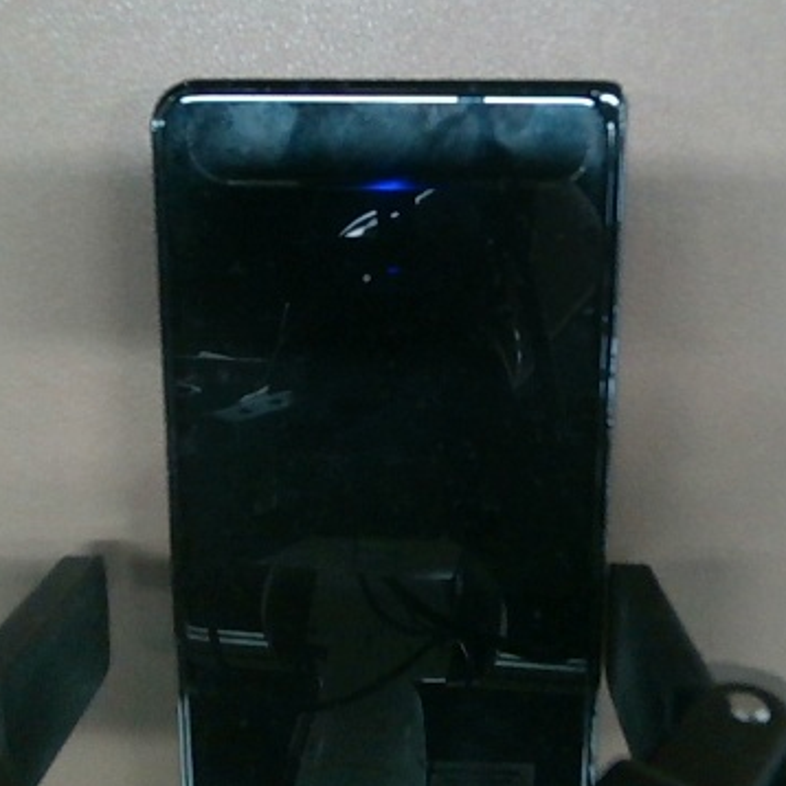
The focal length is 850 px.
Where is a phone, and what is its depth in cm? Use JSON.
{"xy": [389, 446], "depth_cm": 12.7}
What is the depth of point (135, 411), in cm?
14.3
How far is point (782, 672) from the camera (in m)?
0.153
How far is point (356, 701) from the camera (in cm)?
13.4
